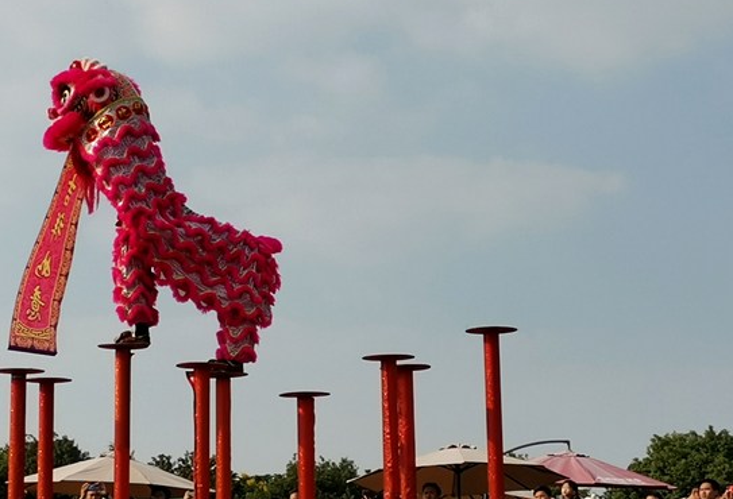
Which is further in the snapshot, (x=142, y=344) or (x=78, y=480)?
(x=78, y=480)

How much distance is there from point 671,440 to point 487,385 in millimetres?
41466

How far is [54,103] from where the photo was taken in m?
10.7

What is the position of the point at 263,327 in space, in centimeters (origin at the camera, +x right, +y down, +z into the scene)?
(-72, 55, 1095)

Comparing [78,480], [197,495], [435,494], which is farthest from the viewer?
[78,480]

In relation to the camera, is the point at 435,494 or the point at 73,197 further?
the point at 435,494

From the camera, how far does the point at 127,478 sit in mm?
9575

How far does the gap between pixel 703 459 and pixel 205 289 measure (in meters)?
39.4

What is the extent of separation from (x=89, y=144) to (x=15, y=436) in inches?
80.9

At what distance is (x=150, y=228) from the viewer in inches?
408

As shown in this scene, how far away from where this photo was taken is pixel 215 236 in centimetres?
1078

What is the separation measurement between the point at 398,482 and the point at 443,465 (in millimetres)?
5687

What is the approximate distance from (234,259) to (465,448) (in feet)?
18.8

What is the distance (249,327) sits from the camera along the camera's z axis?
1082 cm

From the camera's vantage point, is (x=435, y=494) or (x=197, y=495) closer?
(x=197, y=495)

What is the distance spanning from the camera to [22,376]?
975 cm

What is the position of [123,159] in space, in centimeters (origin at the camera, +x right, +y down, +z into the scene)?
(-161, -59, 1039)

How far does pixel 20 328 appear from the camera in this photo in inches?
392

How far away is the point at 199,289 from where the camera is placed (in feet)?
34.8

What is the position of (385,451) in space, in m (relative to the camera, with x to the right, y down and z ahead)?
(0.12, 1.29, 9.95)

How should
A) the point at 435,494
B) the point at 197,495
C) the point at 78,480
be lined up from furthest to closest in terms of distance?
the point at 78,480 → the point at 435,494 → the point at 197,495

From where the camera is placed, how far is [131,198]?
1038cm

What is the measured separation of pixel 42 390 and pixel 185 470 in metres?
27.1
